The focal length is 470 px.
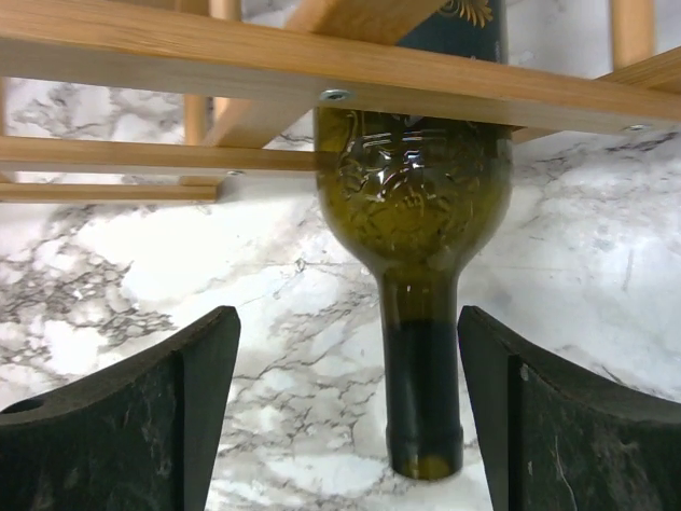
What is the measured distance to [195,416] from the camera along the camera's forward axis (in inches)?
4.49

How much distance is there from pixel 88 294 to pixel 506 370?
1.098 feet

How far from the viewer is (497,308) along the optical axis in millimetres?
243

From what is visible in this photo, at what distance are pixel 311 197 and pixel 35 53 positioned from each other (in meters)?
0.204

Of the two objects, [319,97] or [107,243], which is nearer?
[319,97]

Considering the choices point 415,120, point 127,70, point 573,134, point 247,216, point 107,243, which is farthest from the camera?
point 107,243

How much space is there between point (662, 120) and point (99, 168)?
0.199 metres

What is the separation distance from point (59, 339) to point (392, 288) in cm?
30.4

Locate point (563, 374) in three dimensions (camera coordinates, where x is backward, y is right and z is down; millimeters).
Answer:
(-88, 43, 23)

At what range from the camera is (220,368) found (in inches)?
5.23

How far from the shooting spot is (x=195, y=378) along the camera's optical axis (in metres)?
0.114

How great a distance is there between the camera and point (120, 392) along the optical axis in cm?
8.3

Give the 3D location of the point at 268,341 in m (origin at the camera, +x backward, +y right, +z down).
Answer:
(-0.295, -0.044, 0.053)

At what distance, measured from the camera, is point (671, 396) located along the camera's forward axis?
0.699 feet

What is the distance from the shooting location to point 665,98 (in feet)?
0.450

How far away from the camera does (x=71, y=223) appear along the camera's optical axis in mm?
356

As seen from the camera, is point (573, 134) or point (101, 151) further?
point (573, 134)

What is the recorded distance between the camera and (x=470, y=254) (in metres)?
0.169

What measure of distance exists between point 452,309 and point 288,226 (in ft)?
0.469

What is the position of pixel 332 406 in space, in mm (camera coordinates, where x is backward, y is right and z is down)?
(-279, -4, 90)

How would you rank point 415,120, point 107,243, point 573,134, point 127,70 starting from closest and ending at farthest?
point 127,70, point 415,120, point 573,134, point 107,243

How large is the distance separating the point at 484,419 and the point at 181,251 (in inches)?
9.85

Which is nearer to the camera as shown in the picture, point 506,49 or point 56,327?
point 506,49
